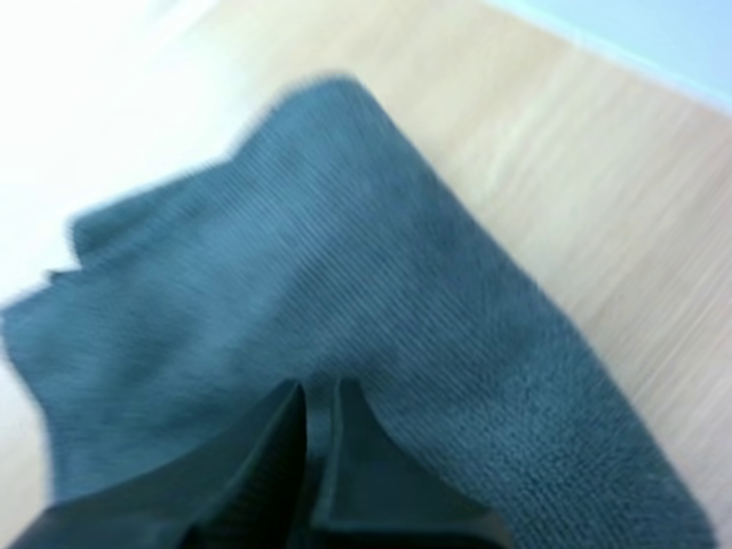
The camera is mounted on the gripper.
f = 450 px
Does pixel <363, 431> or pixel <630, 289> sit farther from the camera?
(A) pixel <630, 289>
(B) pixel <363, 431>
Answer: (A)
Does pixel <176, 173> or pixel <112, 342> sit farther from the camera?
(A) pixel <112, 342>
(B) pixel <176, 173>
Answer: (B)
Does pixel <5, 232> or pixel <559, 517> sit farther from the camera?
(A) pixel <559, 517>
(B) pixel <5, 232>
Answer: (B)
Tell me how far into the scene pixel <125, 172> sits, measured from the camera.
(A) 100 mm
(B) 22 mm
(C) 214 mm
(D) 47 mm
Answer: (C)
